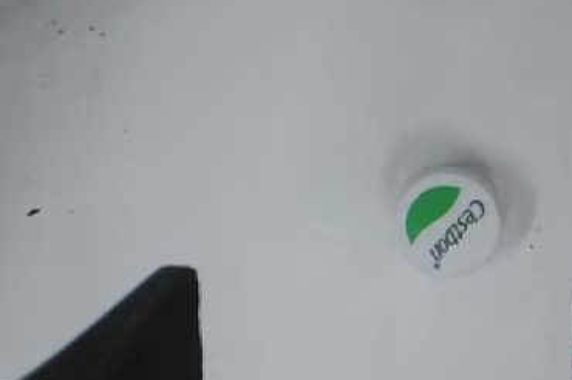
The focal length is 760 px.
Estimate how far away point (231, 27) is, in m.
0.217
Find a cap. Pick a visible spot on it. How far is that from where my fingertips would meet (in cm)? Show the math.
Where the fingertips would meet: at (391, 322), depth ~ 12.1 cm
Cap: at (447, 224), depth ~ 20.6 cm
Forward = object depth - fingertip depth = 20.6 - 12.1 = 8.5 cm
Right of the fingertips ~ 1.4 cm
Down from the fingertips ~ -0.9 cm
Distance = sqrt(forward**2 + right**2 + down**2) = sqrt(8.5**2 + 1.4**2 + (-0.9)**2) = 8.7 cm
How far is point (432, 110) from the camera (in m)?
0.213
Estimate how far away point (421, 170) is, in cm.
21.7
